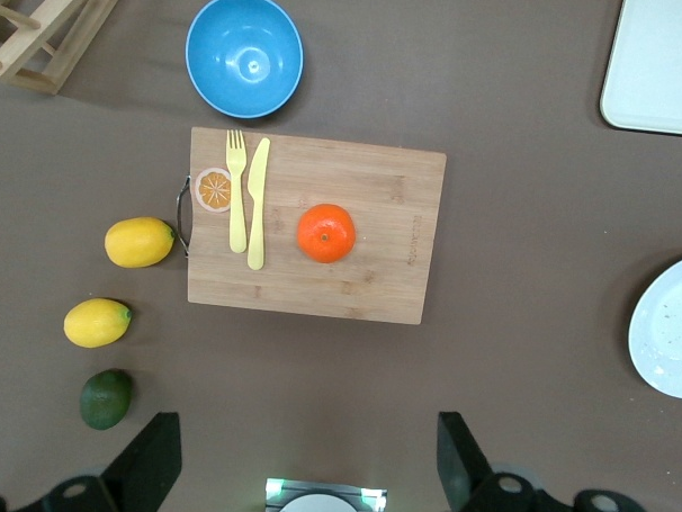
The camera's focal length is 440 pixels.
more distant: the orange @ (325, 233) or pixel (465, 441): The orange @ (325, 233).
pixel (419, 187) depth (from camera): 57.5 cm.
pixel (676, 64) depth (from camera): 55.0 cm.
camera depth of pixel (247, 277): 60.2 cm.
